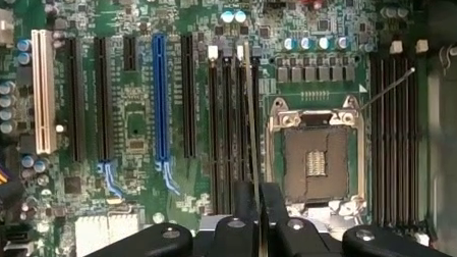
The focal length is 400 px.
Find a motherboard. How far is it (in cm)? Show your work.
Pixel: (155, 93)
Opposite edges: (0, 129), (423, 80)
Apparent size = √((423 - 0)² + (129 - 80)²) = 426 px
Actual size ≈ 32.0 cm
Distance from the camera = focal length × actual size / apparent size = 400 × 32.0 / 426 = 30.0 cm
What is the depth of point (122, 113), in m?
0.298
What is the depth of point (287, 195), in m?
0.307
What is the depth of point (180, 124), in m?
0.301
